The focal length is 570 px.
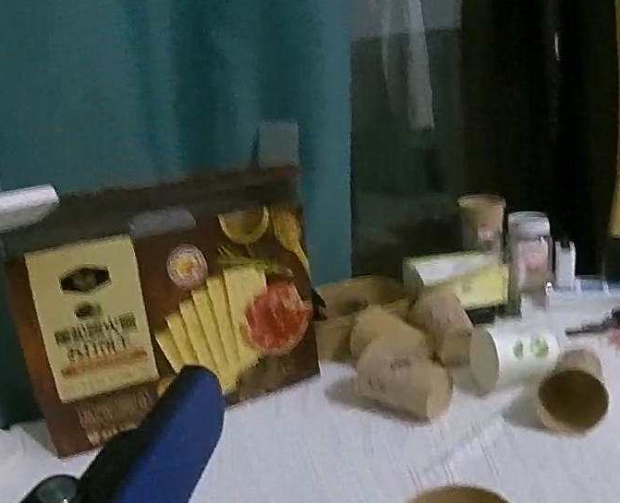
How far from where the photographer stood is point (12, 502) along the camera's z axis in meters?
0.454

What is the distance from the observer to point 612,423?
49.4cm

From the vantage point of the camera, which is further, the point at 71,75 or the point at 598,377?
the point at 71,75

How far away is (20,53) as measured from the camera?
20.71 inches

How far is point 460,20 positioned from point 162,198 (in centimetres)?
114.5

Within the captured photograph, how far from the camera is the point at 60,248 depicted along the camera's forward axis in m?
0.501

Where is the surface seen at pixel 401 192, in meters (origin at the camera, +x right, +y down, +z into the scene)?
(0.246, -0.159, 1.517)

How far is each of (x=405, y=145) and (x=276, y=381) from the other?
1.031 meters

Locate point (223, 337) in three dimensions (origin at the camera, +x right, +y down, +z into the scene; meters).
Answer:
(-0.095, 0.092, 0.605)

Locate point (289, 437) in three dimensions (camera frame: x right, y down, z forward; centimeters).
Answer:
(-2.6, 18.9, 56.2)

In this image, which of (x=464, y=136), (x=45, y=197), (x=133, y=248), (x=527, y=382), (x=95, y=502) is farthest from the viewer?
(x=464, y=136)

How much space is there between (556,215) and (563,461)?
0.967m

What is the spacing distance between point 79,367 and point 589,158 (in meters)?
1.182

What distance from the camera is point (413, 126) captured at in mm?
1532

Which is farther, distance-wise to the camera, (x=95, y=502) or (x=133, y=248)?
(x=133, y=248)

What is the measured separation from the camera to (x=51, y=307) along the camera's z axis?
0.505 metres

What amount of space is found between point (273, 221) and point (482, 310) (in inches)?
12.54

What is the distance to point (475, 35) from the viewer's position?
1.356 m

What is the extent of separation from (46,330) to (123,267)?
0.101 meters

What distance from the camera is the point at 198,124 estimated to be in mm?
691

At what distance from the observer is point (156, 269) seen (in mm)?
552

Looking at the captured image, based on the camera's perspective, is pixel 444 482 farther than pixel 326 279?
No

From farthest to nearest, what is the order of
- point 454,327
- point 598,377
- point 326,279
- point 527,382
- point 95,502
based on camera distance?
point 326,279
point 454,327
point 527,382
point 598,377
point 95,502
